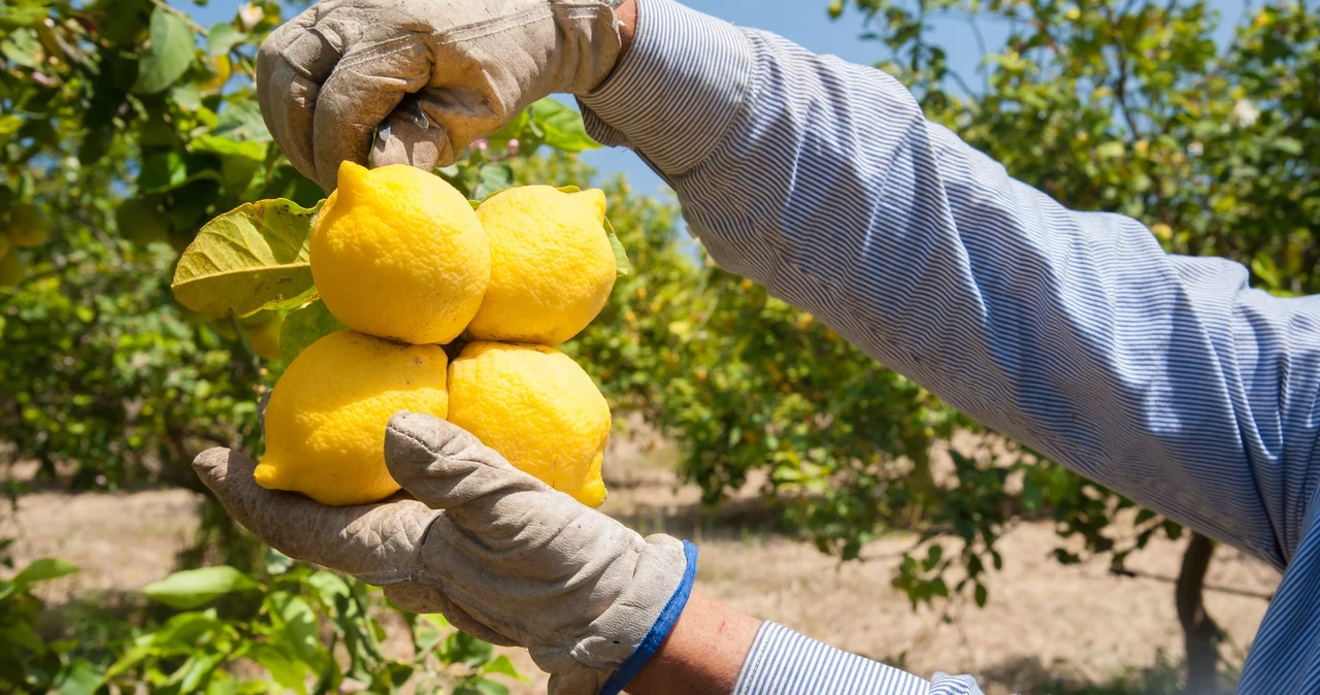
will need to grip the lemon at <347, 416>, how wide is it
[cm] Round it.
around 6 centimetres
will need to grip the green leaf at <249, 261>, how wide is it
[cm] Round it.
around 4 centimetres
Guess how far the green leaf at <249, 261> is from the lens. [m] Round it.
around 0.49 metres
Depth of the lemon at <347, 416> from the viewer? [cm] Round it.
around 46 centimetres
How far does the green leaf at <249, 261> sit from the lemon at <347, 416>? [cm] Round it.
around 8 centimetres
